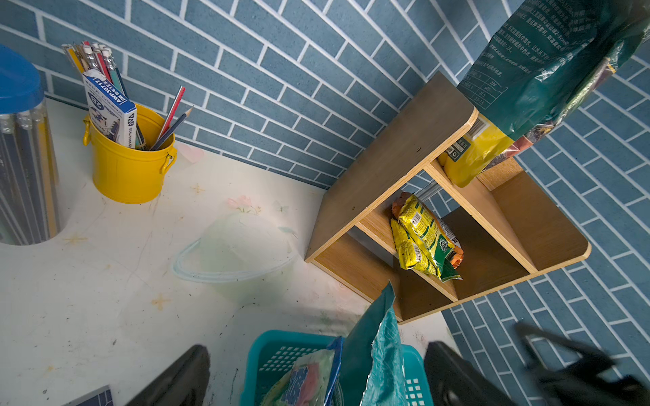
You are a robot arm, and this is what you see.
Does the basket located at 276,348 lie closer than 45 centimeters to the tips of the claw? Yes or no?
yes
